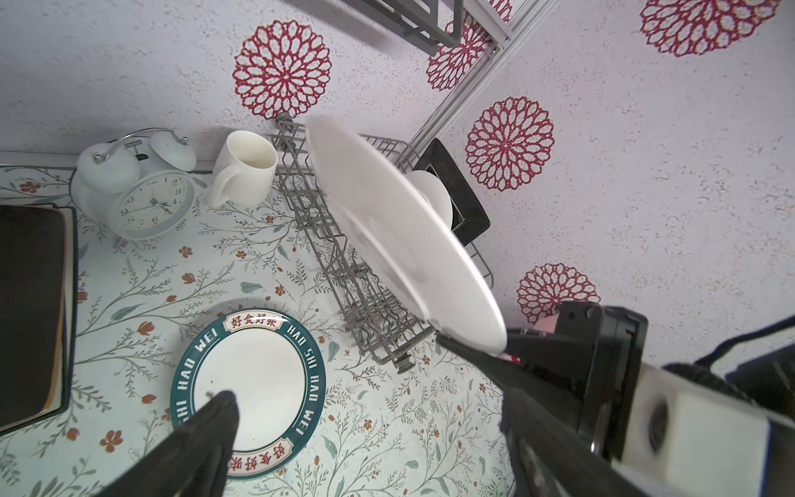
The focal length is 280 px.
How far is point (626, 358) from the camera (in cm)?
14.4
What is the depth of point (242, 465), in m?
0.067
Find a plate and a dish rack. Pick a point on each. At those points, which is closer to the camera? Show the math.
Plate: pixel (255, 354), depth ~ 35.9 cm
Dish rack: pixel (387, 330), depth ~ 51.6 cm
Comparison: 35.9 < 51.6
Answer: plate
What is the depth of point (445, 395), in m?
0.530
